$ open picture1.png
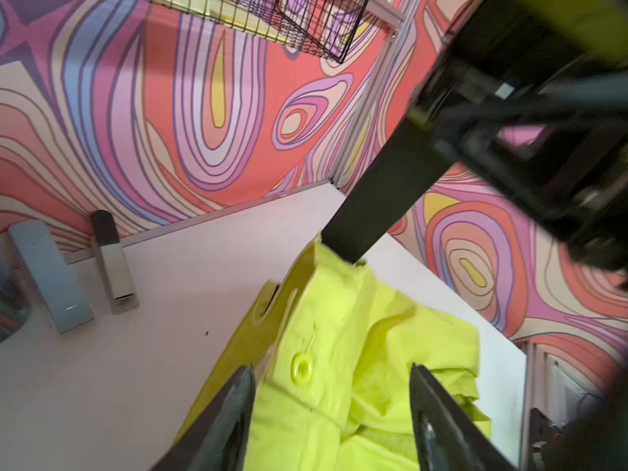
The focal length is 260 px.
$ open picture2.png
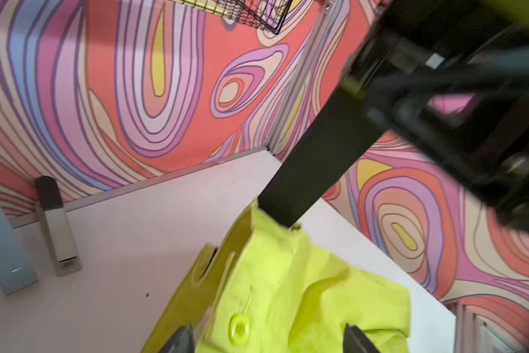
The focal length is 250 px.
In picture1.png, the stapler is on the left.
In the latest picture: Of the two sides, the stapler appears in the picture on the left.
